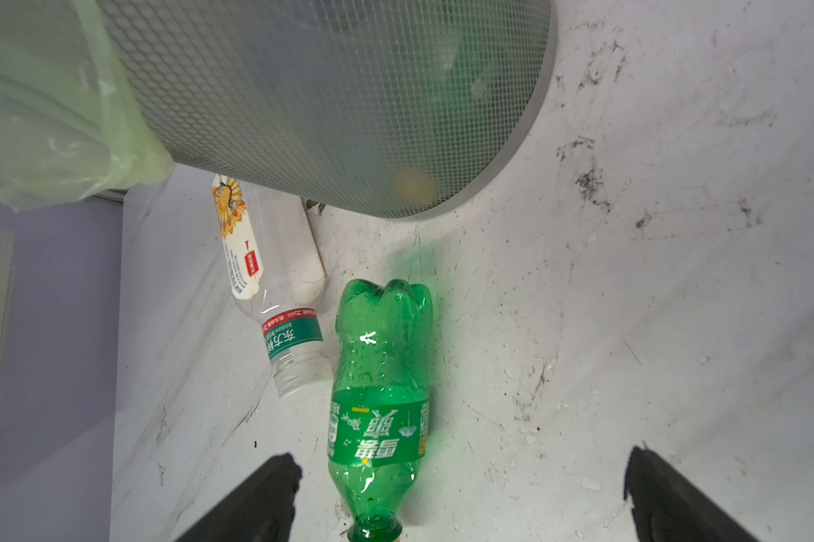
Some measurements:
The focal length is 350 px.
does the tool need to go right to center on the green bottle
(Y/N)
N
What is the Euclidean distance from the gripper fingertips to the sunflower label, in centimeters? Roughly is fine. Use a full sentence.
The separation between the fingertips and the sunflower label measures 26 cm.
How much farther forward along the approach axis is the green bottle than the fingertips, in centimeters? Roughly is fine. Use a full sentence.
The along-axis distance from the fingertips to the green bottle works out to 8 cm.
